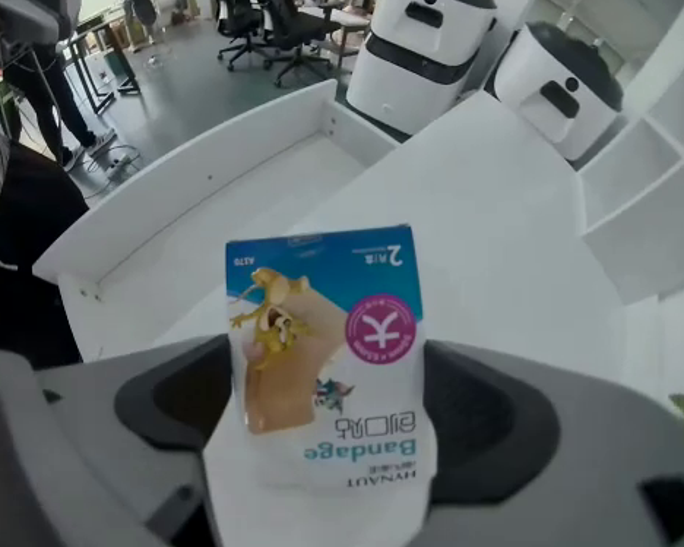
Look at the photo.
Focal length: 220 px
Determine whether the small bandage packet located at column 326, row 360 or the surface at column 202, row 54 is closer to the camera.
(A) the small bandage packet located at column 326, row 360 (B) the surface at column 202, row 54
(A) the small bandage packet located at column 326, row 360
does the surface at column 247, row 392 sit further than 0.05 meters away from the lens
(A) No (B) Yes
(B) Yes
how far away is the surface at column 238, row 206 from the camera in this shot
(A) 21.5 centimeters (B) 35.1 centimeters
(B) 35.1 centimeters
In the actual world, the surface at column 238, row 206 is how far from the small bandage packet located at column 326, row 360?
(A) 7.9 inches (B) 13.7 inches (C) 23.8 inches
(B) 13.7 inches
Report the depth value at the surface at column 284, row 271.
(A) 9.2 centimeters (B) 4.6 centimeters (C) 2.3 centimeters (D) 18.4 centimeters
(A) 9.2 centimeters
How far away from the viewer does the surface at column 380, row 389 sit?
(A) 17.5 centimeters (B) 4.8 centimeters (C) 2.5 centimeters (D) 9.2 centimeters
(D) 9.2 centimeters
